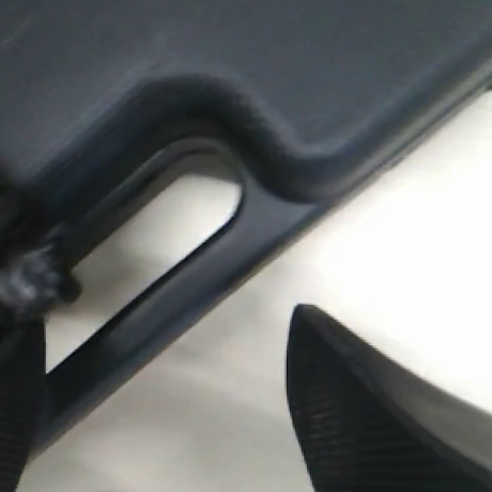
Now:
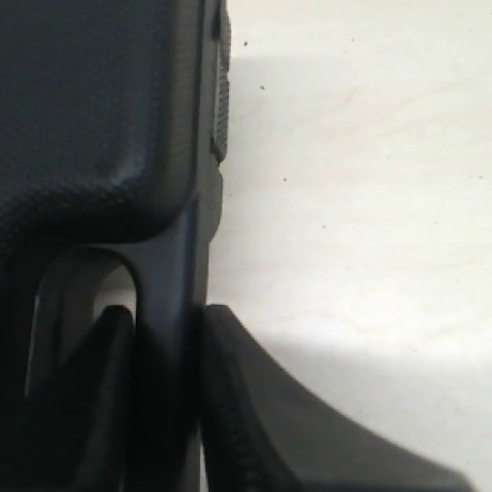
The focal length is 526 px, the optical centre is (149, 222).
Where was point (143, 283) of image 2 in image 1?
moved
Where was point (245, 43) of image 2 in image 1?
out of view
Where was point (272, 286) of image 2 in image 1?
out of view
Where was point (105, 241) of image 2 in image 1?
moved
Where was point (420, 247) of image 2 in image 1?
out of view
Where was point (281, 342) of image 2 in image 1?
out of view
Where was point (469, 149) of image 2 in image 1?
out of view
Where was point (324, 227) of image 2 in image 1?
out of view
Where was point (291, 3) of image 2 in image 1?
out of view
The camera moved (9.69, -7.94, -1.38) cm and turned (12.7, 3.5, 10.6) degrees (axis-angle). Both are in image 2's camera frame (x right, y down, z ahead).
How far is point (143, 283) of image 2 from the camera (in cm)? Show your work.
Match in image 1: it moved, so can't triangulate
Depth by eye ≈ 11.2 cm
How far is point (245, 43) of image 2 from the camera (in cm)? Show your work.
Match in image 1: out of view, so can't triangulate
Depth by eye ≈ 20.4 cm
